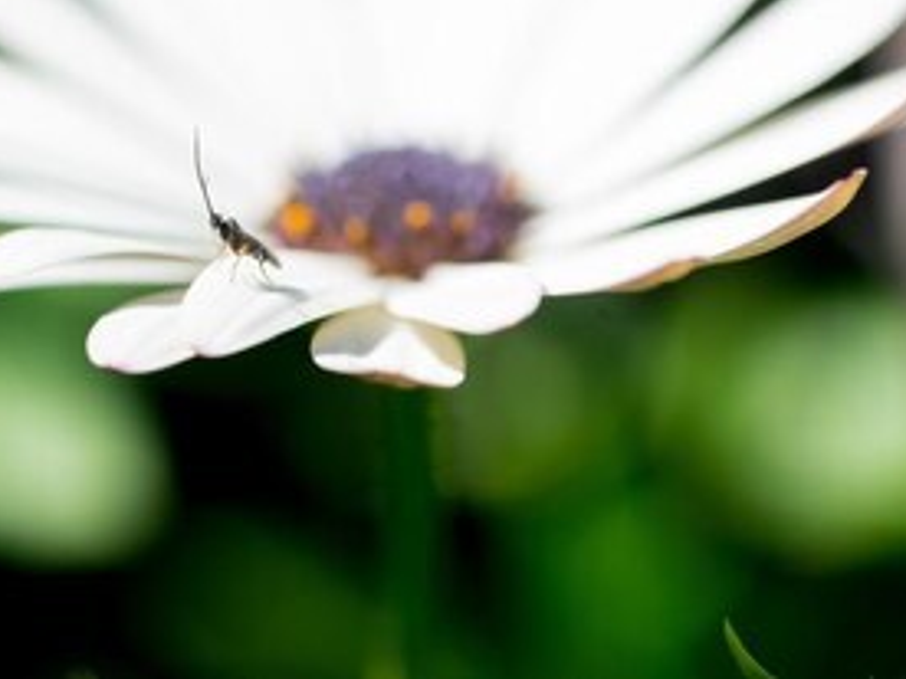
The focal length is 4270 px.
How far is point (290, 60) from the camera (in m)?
0.217
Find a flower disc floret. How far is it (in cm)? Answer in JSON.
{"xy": [405, 211], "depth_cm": 20.2}
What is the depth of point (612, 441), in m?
0.259
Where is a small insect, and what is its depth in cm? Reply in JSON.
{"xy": [228, 224], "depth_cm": 18.9}
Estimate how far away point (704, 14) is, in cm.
20.4
